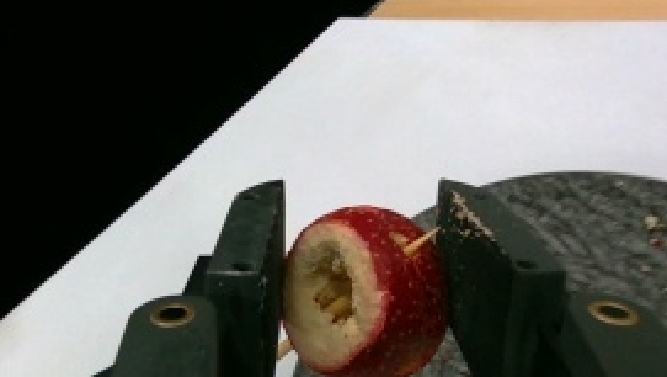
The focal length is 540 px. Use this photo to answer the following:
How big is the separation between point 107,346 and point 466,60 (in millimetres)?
338

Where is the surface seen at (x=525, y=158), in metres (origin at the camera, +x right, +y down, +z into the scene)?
(0.111, -0.017, 0.311)

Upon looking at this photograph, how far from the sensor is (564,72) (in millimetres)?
347

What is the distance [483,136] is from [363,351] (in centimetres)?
27.6

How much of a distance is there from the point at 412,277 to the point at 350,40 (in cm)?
47.3

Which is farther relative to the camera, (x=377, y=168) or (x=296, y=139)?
(x=296, y=139)

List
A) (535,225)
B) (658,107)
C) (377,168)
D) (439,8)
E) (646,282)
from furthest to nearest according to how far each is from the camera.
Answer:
(439,8), (377,168), (658,107), (535,225), (646,282)

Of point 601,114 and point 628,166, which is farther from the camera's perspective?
point 601,114

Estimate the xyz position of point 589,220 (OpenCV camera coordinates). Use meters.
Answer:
(0.114, 0.014, 0.240)

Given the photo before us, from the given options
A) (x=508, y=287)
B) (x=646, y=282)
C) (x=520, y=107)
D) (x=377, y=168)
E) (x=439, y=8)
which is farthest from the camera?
(x=439, y=8)

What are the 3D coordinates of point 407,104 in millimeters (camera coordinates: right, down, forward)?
(56, -64, 408)

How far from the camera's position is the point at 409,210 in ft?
1.073

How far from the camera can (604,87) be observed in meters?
0.320

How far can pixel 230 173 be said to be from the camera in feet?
1.526

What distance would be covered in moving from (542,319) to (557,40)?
348 millimetres

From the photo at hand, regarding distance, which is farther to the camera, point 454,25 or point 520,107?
point 454,25

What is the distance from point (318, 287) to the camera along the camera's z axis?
0.313ft

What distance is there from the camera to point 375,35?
1.698ft

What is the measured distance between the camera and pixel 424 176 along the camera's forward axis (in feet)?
1.123

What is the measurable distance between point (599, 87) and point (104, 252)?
16.15 inches

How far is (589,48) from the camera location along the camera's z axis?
1.149 ft

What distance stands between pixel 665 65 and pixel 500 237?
0.292 metres

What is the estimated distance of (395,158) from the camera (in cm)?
36.9
